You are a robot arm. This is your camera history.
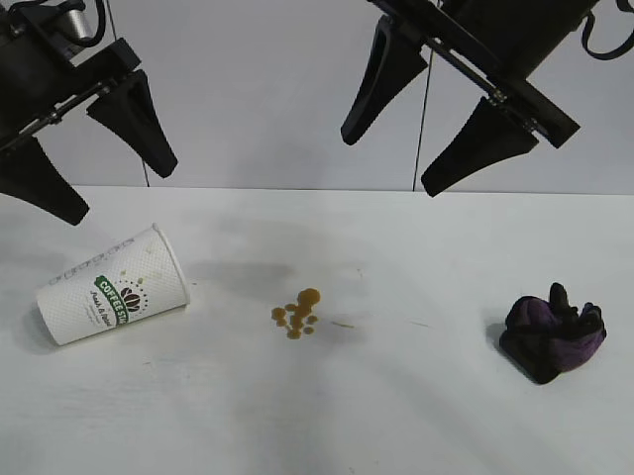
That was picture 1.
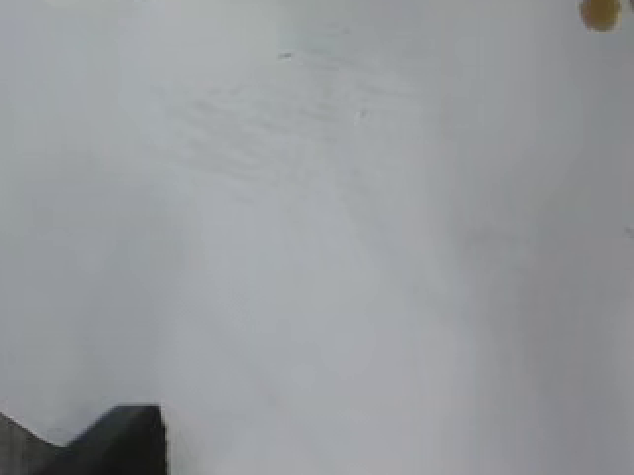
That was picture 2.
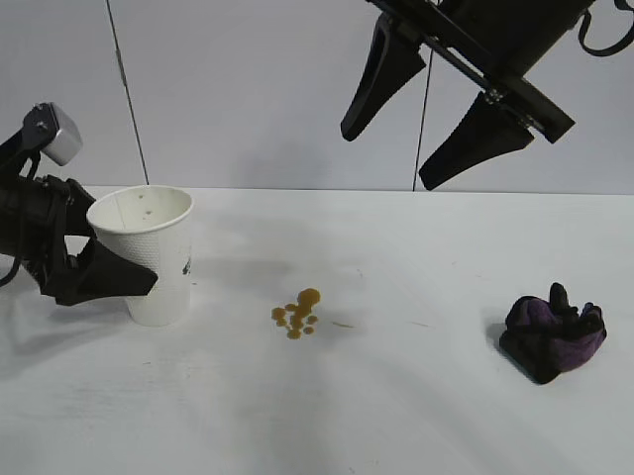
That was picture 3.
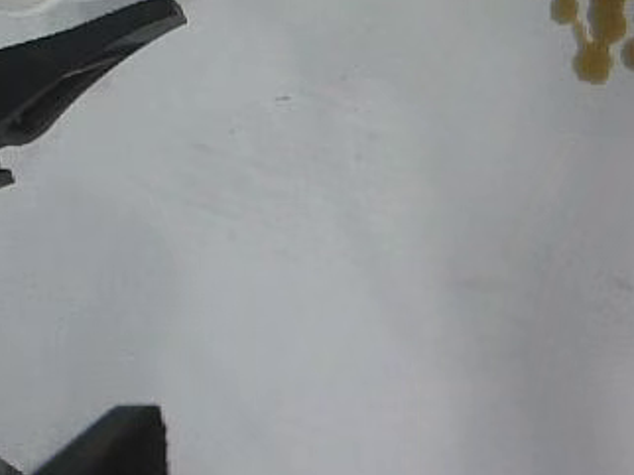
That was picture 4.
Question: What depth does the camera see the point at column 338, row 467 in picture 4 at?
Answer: 38.7 centimeters

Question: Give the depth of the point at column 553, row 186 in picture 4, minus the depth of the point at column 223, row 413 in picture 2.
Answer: -11.0 centimeters

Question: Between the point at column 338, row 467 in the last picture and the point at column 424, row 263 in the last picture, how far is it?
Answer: 9.1 centimeters

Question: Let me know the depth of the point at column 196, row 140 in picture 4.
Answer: 41.0 centimeters

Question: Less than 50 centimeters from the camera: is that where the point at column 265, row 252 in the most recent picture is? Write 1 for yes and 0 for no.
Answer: 1

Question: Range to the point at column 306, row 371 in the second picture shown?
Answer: 39.5 centimeters

